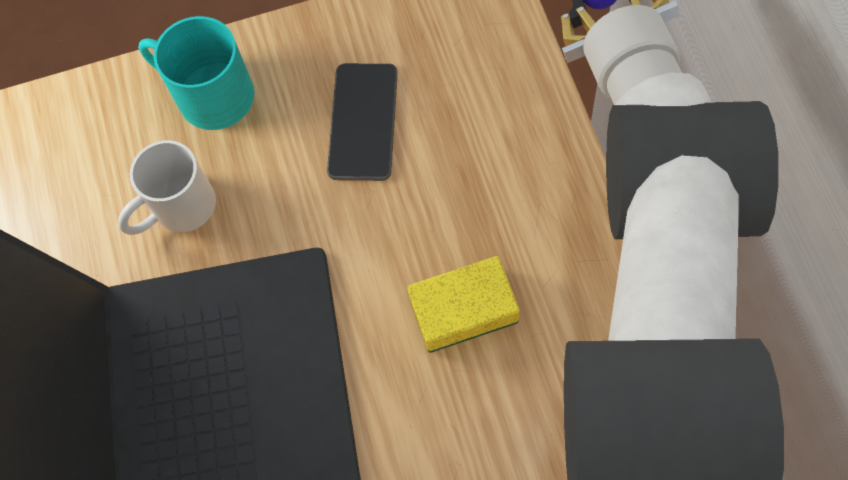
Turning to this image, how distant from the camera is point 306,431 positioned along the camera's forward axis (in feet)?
3.428

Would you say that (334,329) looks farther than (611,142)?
Yes

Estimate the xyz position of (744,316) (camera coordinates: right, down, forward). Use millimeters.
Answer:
(401, 96, 1323)

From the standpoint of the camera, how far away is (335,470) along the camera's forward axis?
1.028 meters

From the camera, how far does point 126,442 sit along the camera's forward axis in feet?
3.452

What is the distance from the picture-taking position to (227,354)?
3.545ft

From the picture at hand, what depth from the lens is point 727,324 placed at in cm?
69.7

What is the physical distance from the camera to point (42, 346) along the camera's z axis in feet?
3.186

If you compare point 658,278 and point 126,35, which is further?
point 126,35

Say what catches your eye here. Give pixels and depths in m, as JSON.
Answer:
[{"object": "mug", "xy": [198, 63], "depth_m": 1.215}, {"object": "phone", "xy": [363, 122], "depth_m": 1.178}]

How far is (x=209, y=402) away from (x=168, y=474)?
79 millimetres

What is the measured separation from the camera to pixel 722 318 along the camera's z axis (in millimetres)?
693

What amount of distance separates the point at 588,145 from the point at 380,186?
23.2 cm

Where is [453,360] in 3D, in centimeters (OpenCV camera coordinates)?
(3.0, 12.3, 107.5)

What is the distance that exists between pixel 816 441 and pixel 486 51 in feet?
1.917

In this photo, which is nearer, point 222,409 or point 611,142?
point 611,142

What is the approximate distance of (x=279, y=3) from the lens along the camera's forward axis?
7.611 ft

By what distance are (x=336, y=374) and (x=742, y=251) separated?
1.709ft
